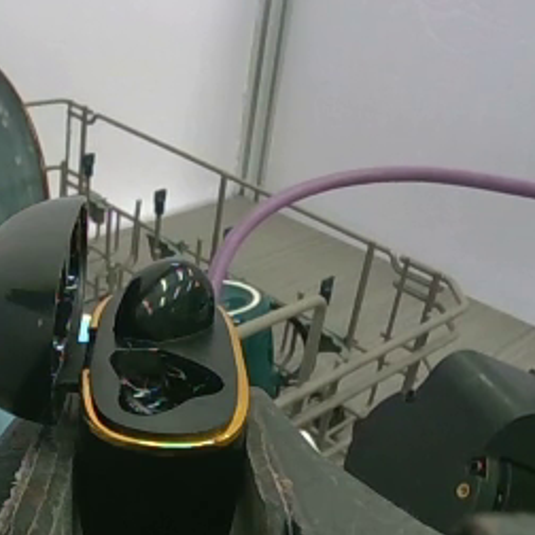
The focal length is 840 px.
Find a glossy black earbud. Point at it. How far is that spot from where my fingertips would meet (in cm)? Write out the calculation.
Where the fingertips would meet: at (157, 404), depth ≈ 14.9 cm
Glossy black earbud: at (166, 302), depth ≈ 12.7 cm
Ahead = object depth - fingertip depth = 12.7 - 14.9 = -2.2 cm
Right of the fingertips ≈ 0.2 cm
Down from the fingertips ≈ -1.8 cm
Total distance = √(ahead² + right² + down²) = √((-2.2)² + 0.2² + (-1.8)²) = 2.8 cm
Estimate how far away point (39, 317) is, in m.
0.104
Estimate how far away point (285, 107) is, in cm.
103.3
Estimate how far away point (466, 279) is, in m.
0.908
